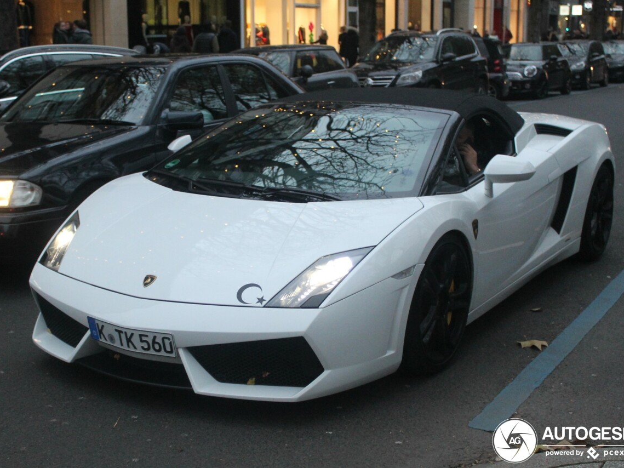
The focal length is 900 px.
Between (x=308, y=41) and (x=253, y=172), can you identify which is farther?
(x=308, y=41)

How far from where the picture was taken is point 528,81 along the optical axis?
2396 centimetres

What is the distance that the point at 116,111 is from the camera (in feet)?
21.8

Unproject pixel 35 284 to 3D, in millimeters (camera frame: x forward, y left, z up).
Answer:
(4197, 1295, -237)

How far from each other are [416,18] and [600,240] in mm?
32085

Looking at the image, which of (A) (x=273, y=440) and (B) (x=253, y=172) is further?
(B) (x=253, y=172)

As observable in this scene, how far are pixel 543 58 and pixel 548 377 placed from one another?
72.2 ft

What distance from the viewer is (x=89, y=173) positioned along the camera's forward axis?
590cm

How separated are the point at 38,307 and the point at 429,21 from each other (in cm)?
3618

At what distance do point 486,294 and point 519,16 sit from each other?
47.0 meters

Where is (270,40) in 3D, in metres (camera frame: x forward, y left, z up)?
(27.92, 1.28, 6.01)

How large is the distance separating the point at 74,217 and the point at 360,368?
5.81ft

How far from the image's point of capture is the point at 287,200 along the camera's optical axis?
4.30 meters

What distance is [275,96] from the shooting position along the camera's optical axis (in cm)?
784

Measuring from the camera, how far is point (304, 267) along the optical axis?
12.2 ft

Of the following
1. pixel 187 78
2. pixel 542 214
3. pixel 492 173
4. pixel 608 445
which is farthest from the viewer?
pixel 187 78

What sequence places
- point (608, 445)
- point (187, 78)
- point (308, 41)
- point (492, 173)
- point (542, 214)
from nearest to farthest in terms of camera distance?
point (608, 445), point (492, 173), point (542, 214), point (187, 78), point (308, 41)

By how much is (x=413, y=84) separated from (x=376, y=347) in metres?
14.2

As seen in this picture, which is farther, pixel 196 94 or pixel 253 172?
pixel 196 94

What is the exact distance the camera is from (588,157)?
607 centimetres

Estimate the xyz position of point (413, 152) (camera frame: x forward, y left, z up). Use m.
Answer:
(4.63, -0.52, 0.42)

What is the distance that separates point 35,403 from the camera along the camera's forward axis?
3964mm

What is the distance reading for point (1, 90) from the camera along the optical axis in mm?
8175
